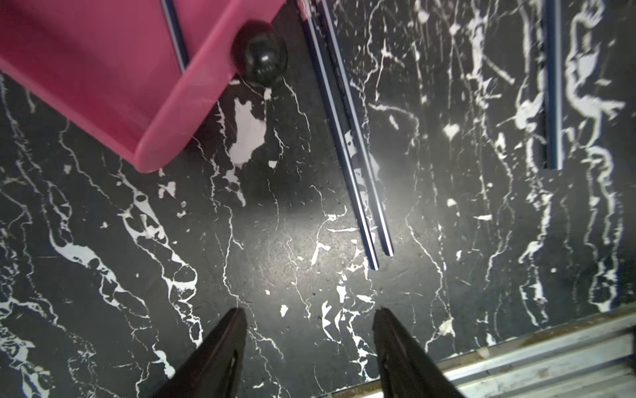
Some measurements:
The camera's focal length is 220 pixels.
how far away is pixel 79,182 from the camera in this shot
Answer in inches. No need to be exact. 6
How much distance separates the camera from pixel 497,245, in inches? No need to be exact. 7
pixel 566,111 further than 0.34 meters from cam no
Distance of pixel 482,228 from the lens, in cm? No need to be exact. 18
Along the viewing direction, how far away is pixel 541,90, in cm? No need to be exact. 16
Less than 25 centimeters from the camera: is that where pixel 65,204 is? yes
